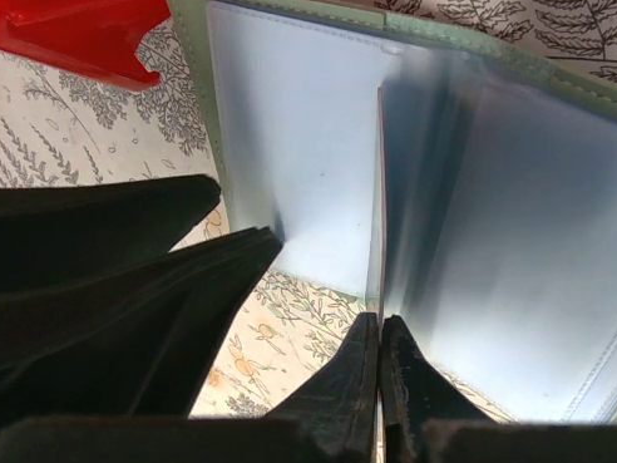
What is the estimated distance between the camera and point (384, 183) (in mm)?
146

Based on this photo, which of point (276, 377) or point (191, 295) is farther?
point (276, 377)

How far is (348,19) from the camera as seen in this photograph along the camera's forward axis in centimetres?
13.9

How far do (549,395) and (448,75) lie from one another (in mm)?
95

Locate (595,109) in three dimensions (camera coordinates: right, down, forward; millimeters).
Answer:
(61, -26, 109)

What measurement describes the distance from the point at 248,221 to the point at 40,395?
0.283 feet

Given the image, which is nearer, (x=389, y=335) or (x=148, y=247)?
(x=389, y=335)

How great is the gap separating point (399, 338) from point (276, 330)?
0.134 metres

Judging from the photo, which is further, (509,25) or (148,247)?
(148,247)

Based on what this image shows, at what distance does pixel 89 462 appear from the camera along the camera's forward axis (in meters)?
0.034

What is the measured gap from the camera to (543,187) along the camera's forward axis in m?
0.122

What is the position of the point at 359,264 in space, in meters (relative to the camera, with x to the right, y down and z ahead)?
(0.018, 0.011, 0.182)

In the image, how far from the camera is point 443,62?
127mm

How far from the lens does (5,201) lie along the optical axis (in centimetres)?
16.4

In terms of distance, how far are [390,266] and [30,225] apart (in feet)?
0.340

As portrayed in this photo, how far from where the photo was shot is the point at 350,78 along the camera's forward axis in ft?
0.465

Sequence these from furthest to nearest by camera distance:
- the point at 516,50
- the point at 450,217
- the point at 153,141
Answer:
the point at 153,141
the point at 450,217
the point at 516,50

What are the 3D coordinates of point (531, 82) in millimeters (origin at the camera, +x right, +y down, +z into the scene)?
(50, -33, 117)

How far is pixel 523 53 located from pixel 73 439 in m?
0.118

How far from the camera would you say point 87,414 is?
15.3 cm

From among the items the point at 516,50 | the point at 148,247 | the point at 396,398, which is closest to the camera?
the point at 396,398

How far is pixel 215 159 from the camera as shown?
0.652 feet

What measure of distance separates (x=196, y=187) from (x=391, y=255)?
2.99 inches
